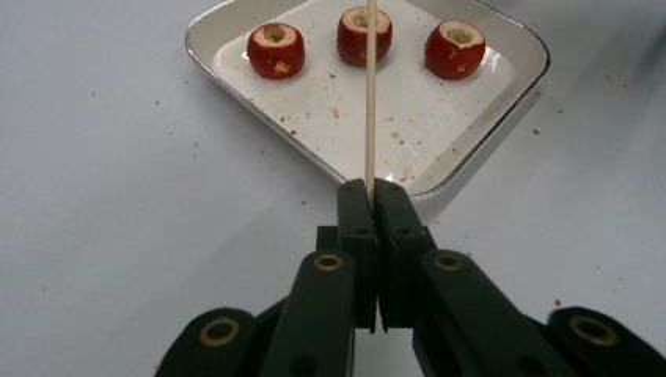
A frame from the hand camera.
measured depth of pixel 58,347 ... 0.11 m.
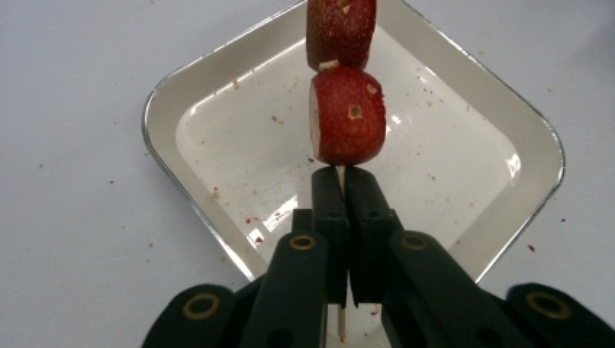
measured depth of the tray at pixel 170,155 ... 0.14 m.
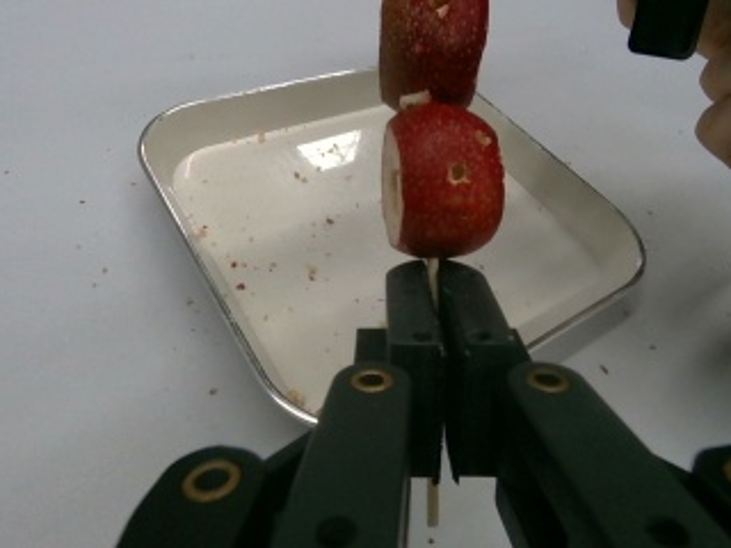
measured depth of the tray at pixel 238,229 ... 0.18 m.
